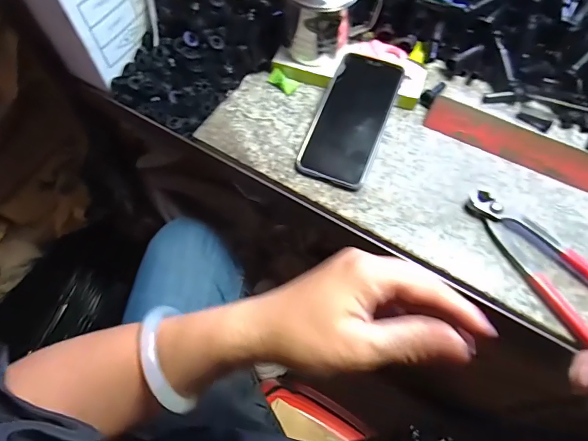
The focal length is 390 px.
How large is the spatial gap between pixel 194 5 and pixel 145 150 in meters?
0.357

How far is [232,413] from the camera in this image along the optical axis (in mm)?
391

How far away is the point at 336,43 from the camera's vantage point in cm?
45.5

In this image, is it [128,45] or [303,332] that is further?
[128,45]

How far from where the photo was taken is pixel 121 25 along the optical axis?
457 millimetres

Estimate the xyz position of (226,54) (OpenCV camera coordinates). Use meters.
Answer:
(-0.085, -0.209, 0.487)

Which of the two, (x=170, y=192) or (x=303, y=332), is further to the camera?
(x=170, y=192)

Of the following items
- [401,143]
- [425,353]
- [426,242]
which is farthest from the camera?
[401,143]

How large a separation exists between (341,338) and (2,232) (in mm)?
1219

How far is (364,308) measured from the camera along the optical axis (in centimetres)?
21.5

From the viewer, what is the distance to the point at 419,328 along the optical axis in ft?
0.672

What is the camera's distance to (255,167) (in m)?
0.423

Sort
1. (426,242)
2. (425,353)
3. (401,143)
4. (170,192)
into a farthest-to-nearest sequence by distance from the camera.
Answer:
1. (170,192)
2. (401,143)
3. (426,242)
4. (425,353)

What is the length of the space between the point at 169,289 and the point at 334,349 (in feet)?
1.018

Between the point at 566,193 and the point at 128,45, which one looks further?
the point at 128,45

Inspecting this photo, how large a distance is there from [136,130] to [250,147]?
41.1cm

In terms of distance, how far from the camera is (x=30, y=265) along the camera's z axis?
115.5 centimetres

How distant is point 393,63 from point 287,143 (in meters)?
0.157

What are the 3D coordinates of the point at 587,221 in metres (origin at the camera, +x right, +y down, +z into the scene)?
(0.292, 0.002, 0.393)

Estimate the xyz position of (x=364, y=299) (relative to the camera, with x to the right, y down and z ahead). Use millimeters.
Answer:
(39, 43, 214)

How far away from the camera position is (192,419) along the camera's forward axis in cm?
42.7

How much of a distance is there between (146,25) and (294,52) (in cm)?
19.2

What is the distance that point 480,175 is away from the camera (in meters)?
0.420
